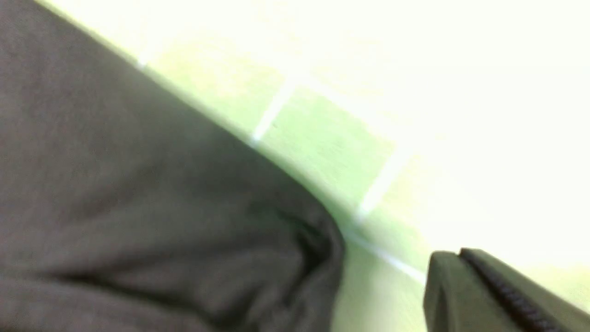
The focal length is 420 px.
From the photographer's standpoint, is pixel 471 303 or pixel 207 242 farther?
pixel 207 242

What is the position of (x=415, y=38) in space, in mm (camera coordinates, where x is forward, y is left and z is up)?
(134, -36, 43)

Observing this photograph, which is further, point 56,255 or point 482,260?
point 56,255

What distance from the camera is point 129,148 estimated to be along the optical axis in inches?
6.10

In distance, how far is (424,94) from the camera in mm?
135

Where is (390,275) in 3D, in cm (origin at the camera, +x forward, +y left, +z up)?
(13.8, -2.9, -3.4)

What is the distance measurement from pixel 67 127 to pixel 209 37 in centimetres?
6.8

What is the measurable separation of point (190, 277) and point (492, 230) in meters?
0.10

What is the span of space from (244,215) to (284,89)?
0.05 meters

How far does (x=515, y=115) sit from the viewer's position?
13.3 centimetres

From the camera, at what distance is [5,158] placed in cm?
16.2

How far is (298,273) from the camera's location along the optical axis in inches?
5.64

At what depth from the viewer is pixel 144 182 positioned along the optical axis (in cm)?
15.4

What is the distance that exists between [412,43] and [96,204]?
0.412ft

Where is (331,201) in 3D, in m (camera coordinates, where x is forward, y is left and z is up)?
(0.139, -0.009, -0.009)

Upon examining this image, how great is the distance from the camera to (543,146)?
0.436 ft

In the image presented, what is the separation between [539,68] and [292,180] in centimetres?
8.7

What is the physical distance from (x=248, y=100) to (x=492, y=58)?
0.260ft

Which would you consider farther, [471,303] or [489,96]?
[489,96]

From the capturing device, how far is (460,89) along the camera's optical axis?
13.4cm

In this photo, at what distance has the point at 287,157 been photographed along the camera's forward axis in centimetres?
13.9
